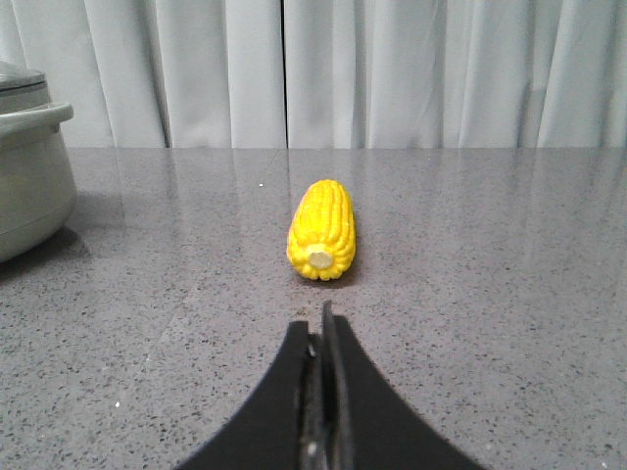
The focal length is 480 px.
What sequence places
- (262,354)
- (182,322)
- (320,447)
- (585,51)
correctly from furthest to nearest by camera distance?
(585,51), (182,322), (262,354), (320,447)

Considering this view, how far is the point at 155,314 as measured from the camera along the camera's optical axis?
323mm

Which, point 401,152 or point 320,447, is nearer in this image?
point 320,447

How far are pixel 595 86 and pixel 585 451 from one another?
0.64 m

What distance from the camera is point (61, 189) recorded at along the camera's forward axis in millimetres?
417

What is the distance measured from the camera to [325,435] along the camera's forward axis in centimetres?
10.1

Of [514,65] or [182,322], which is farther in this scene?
[514,65]

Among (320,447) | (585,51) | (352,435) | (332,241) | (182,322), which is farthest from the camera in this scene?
(585,51)

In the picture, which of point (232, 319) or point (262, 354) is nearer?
point (262, 354)

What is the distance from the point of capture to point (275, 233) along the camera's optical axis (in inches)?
17.77

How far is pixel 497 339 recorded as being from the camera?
29.1 cm

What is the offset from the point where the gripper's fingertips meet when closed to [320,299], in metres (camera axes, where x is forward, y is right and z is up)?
(0.222, 0.004, -0.021)

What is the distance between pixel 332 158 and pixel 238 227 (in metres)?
0.28

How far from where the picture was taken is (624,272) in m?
0.37

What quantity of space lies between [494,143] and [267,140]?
352 mm

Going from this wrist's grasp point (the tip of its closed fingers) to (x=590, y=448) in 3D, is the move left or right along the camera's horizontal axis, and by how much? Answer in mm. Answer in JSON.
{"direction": "right", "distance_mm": 121}

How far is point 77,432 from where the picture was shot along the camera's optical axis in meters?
0.23

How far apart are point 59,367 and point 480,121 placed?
2.138 ft

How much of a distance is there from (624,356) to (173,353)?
0.26 m

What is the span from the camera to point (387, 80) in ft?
2.36

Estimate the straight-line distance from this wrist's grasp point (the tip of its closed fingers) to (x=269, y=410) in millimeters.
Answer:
42

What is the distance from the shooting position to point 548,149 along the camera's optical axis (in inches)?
28.78

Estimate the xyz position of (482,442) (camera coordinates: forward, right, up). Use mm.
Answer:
(220, 78, -99)

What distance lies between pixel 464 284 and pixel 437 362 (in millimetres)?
97

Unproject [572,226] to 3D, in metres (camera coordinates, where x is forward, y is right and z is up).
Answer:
(0.452, 0.244, -0.003)

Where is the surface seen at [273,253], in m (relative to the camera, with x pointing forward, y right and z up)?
(0.410, -0.031, -0.025)

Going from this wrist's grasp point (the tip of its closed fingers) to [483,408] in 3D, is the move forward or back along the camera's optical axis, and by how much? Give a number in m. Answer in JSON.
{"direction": "forward", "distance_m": 0.122}
